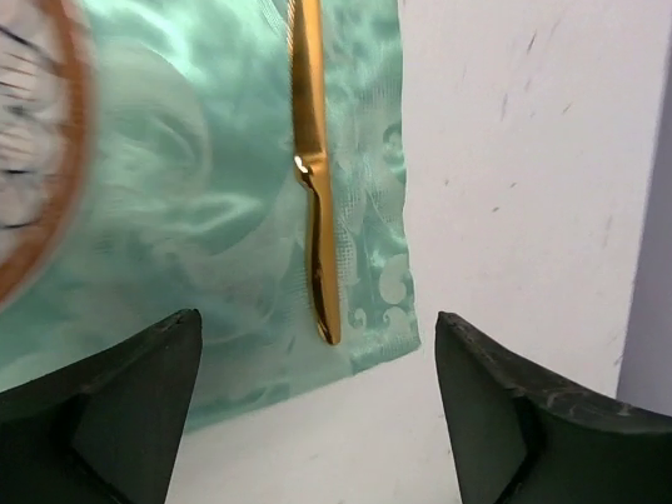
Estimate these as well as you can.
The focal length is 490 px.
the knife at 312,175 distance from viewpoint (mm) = 258
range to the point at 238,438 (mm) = 282
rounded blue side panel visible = No.
